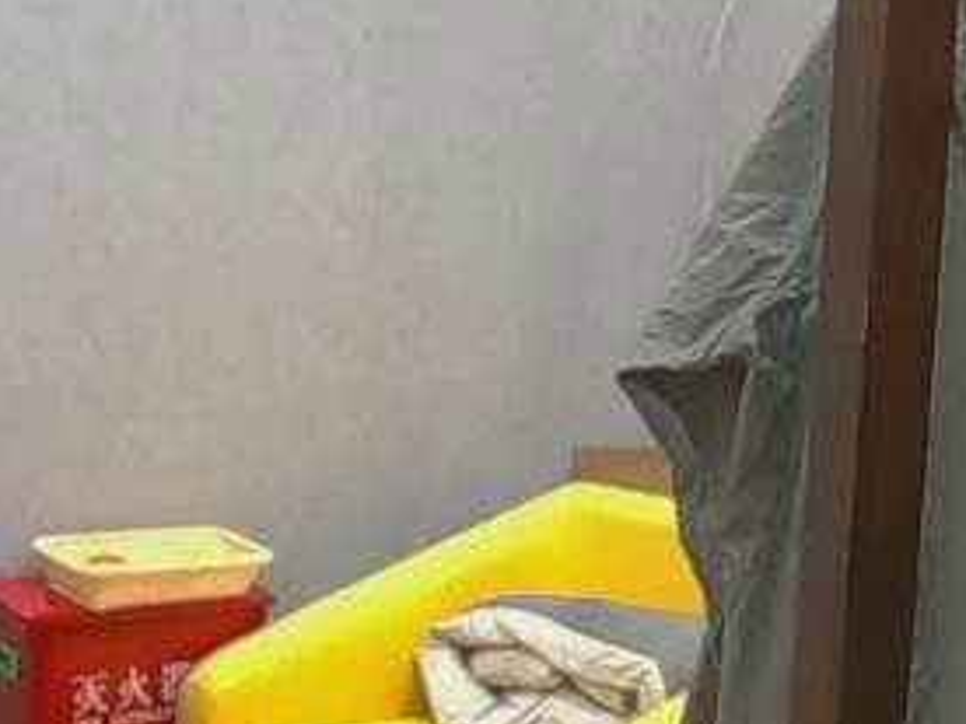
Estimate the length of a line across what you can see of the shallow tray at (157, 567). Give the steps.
Physical size ≈ 30.2 cm
Edges: (44, 575), (271, 559)
Size in the image = √((271 - 44)² + (575 - 559)²) = 228 px
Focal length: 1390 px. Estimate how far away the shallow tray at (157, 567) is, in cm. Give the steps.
Distance from the camera = focal length × physical size / size in the image = 1390 × 30.2 / 228 = 184.1 cm
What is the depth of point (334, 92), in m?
2.207
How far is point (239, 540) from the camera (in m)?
2.068
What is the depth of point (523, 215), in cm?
248.5
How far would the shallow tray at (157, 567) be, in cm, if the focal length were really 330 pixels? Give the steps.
Distance from the camera = focal length × physical size / size in the image = 330 × 30.2 / 228 = 43.7 cm
